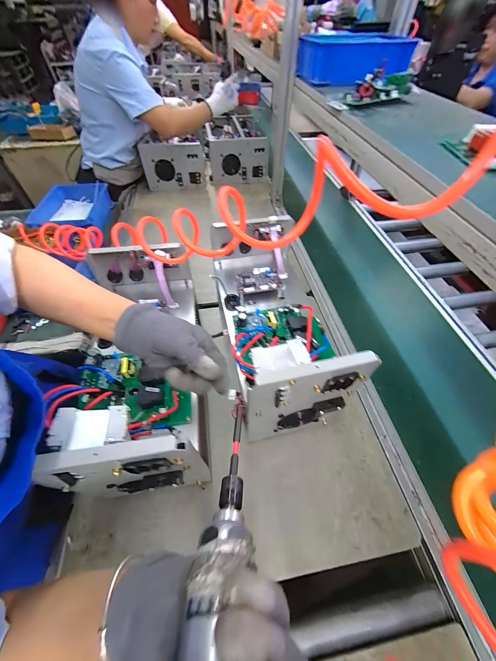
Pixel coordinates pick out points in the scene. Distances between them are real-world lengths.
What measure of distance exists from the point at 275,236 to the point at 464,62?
127.3 centimetres

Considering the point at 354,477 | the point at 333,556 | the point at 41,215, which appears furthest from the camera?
the point at 41,215

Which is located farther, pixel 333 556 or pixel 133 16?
pixel 133 16

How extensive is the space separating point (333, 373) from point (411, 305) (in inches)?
23.90

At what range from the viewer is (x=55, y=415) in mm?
295

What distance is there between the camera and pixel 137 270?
19.31 inches

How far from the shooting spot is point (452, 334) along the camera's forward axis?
685 mm

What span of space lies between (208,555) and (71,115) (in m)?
2.29

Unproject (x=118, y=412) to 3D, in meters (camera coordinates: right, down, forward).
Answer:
(-0.161, 0.102, 0.314)

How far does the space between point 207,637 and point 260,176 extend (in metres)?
1.41

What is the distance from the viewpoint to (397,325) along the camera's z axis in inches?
30.00

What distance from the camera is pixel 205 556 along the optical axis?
0.516ft

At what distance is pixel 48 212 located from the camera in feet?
3.38

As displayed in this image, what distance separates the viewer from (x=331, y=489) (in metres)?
0.48

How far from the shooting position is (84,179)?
1.14m

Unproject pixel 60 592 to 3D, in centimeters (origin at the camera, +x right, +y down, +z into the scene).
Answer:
(-16.7, 23.3, 22.5)

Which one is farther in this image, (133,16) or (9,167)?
(9,167)

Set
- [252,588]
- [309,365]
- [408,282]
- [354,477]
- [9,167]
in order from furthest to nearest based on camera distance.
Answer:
[9,167]
[408,282]
[354,477]
[309,365]
[252,588]

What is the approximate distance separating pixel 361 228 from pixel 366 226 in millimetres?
25

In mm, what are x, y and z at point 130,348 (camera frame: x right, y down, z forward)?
(-137, 21, 296)

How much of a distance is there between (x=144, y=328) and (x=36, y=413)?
120mm

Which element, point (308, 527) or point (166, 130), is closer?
point (308, 527)

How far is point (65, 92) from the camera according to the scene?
1.54 meters
